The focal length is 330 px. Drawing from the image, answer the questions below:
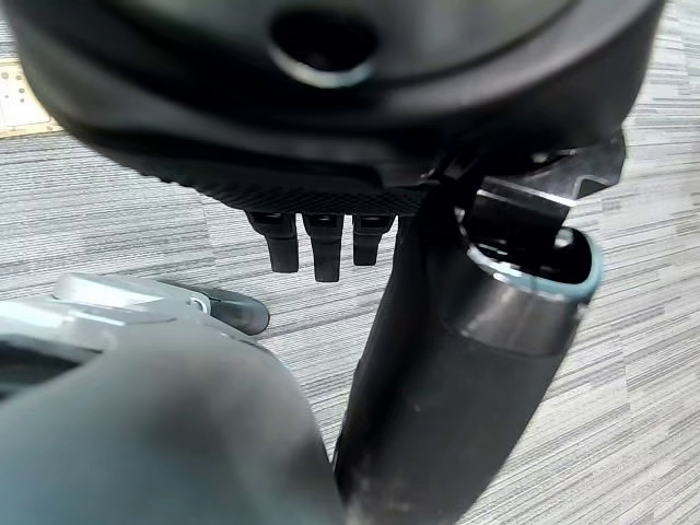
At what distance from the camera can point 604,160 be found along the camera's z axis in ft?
0.203

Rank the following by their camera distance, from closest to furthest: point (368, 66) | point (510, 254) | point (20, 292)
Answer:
point (368, 66), point (510, 254), point (20, 292)

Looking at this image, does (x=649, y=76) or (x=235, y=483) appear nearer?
(x=235, y=483)

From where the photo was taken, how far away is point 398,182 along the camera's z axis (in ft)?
0.224

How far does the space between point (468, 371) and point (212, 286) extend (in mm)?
533

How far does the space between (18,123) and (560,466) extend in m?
1.165

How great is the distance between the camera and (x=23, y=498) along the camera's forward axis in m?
0.078

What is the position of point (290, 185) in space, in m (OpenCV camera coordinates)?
(-0.016, -0.019, 0.071)

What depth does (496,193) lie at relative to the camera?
60mm

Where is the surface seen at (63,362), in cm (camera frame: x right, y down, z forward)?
(-11.9, 3.4, 13.1)

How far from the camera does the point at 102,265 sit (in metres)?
0.492

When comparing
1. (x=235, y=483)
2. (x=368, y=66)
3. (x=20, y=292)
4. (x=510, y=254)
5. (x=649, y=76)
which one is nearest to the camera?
(x=368, y=66)

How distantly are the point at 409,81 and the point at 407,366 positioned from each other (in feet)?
0.178

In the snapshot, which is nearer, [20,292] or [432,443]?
[432,443]

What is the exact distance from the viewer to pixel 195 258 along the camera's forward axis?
1.708ft

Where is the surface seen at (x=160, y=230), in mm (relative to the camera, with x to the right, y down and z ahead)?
(-313, -69, 505)

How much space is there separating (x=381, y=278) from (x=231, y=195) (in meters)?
0.533

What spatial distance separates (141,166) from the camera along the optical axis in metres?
0.063

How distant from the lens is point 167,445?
4.32 inches

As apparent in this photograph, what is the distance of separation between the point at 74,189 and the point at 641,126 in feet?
3.730

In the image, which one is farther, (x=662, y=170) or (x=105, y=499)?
(x=662, y=170)

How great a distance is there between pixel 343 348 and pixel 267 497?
1.602ft

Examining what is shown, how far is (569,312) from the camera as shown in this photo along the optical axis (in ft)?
0.198
